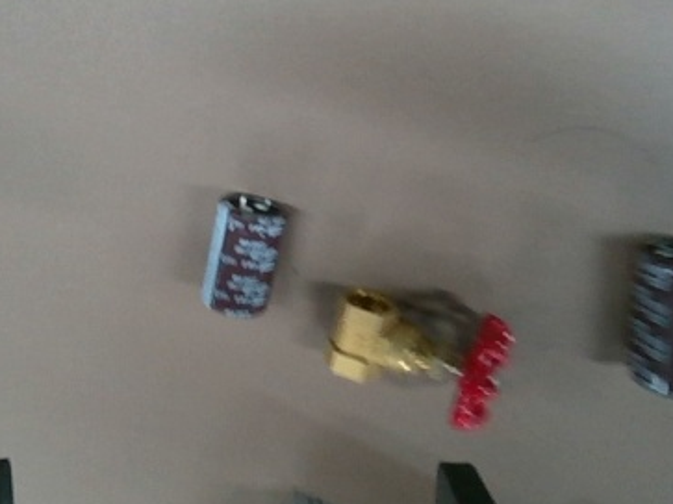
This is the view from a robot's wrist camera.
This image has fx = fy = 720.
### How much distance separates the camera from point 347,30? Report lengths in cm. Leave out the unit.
29.1

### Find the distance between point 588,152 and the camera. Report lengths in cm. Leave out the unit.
31.0

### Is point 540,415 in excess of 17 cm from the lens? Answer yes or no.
yes

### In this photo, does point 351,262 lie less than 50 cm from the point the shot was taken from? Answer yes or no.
yes

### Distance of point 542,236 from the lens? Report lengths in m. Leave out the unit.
0.323

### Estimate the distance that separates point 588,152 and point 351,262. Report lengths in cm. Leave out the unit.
11.0

